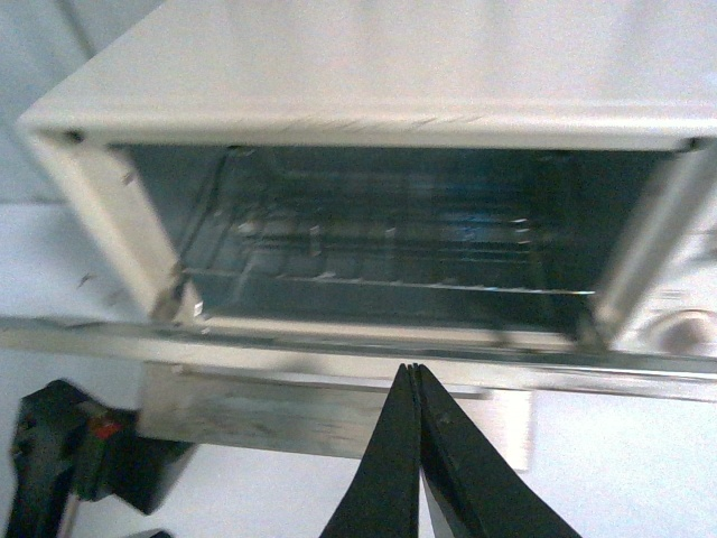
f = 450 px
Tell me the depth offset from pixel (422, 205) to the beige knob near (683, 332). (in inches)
About -6.1 in.
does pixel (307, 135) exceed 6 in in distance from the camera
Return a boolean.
True
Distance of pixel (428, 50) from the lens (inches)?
That's 8.6 in.
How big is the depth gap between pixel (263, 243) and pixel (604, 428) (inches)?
By about 3.0 in.
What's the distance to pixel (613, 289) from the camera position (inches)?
Approximately 9.0 in.
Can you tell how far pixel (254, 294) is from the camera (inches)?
Maybe 13.3 in.
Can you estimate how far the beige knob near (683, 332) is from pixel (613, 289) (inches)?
1.8 in
